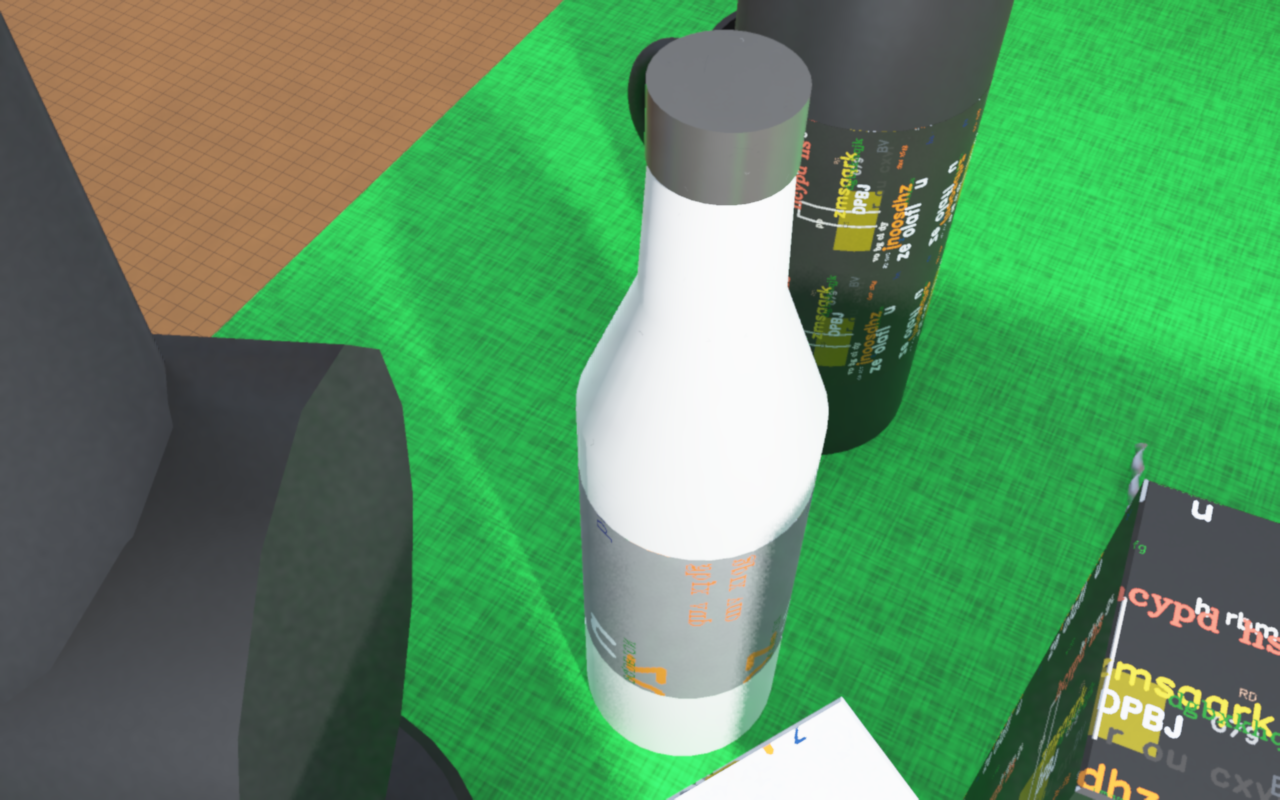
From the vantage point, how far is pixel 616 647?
350 mm

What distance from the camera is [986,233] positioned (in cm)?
53.6

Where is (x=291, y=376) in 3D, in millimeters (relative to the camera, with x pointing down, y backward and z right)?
(-3, -182, -51)

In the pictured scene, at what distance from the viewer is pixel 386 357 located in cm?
48.8

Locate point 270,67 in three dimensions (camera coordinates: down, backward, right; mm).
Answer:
(-489, -1850, -544)

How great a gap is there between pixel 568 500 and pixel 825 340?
0.108 m

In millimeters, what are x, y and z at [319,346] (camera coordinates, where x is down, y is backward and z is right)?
(-8, -192, -49)

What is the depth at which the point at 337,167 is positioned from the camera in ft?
5.624

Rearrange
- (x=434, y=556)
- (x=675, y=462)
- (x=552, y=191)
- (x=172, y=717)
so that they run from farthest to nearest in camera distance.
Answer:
(x=552, y=191), (x=434, y=556), (x=675, y=462), (x=172, y=717)

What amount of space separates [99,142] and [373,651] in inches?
67.62

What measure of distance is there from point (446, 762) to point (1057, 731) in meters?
0.189

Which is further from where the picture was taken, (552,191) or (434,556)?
(552,191)

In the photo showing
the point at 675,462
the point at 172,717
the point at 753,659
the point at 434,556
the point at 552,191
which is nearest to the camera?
the point at 172,717

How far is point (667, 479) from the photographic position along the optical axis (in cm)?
27.9

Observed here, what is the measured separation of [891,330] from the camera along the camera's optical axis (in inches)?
16.33

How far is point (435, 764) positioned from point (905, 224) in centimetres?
20.7

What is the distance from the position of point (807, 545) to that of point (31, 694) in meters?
0.312

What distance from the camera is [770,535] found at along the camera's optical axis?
30.0cm

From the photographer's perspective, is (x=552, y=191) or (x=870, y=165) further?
(x=552, y=191)

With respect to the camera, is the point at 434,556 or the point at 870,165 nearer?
the point at 870,165

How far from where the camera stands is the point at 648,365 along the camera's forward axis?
0.268 meters

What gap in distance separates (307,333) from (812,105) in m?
0.240

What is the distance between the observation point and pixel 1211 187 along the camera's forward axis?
1.824 ft
